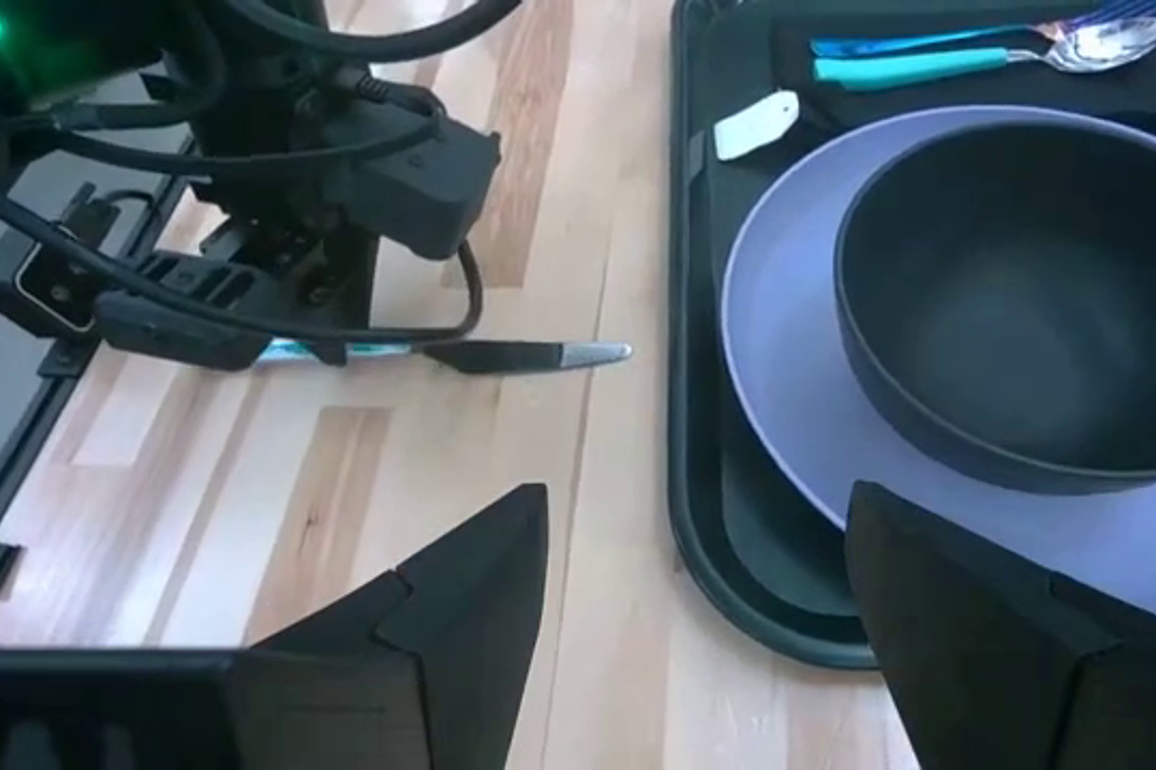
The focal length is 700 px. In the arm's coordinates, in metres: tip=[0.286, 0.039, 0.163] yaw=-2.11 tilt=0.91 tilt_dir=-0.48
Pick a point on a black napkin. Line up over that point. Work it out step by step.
Black napkin: pixel (1152, 95)
Going straight down, the gripper lands at: (695, 690)
Offset right in the picture ≈ 0.272 m
Offset up in the picture ≈ 0.305 m
Picture right, in the arm's axes = (cos(yaw), sin(yaw)) = (cos(-2.11), sin(-2.11)) = (-0.513, -0.858)
Picture up, in the arm's axes = (-sin(yaw), cos(yaw)) = (0.858, -0.513)
Move = offset right × picture right + offset up × picture up = 0.272 × (-0.513, -0.858) + 0.305 × (0.858, -0.513) = (0.122, -0.390) m
Goal = tip + move = (0.286, 0.039) + (0.122, -0.390) = (0.408, -0.351) m
Distance to move = √(0.122² + (-0.390)²) = 0.409 m
Lined up before the move (within 0.02 m)? 0.409 ≥ 0.02, so no
